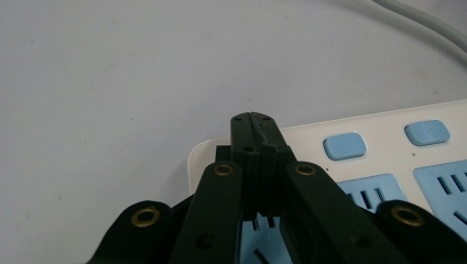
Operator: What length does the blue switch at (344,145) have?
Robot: 0.7 inches
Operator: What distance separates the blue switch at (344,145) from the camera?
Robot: 4.4 inches
